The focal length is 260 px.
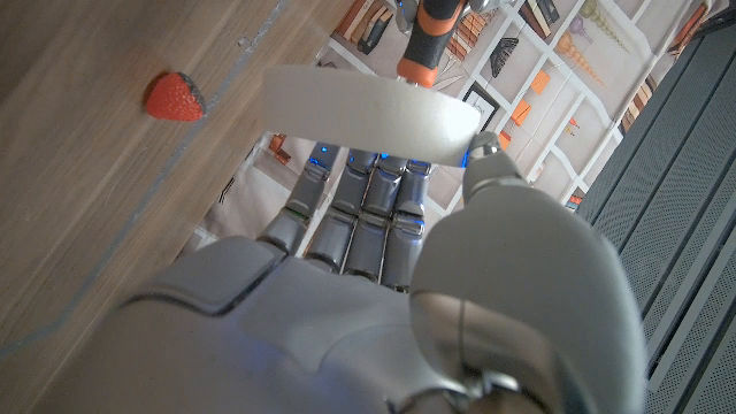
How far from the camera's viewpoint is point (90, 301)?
1.217 ft

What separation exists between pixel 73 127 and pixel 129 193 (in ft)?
0.417

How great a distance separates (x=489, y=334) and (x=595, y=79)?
1.020m

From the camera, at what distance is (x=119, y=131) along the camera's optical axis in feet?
0.782

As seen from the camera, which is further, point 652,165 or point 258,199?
point 652,165

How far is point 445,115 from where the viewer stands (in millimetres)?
96

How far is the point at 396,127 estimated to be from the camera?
0.093 m

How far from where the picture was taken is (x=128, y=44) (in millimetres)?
198

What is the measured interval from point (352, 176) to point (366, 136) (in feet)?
0.129

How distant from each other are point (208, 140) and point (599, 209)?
1963 mm

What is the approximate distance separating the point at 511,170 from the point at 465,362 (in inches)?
2.40

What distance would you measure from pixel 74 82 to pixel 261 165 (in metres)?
0.435

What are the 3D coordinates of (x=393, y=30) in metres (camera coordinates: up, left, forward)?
(0.427, -0.052, 0.636)

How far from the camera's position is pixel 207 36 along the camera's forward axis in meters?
0.266

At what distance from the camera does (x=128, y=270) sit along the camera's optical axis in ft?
1.363

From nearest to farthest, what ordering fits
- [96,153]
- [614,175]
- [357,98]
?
[357,98]
[96,153]
[614,175]

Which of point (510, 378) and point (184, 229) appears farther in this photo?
point (184, 229)

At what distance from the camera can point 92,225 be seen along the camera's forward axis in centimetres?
28.2

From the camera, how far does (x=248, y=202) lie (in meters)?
0.616

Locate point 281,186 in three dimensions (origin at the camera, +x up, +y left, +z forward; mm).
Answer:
(66, 224, 625)

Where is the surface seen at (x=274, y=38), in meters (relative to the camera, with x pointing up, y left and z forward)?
(0.251, 0.151, 0.391)

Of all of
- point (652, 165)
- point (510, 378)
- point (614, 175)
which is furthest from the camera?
point (614, 175)

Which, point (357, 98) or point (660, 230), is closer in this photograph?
point (357, 98)
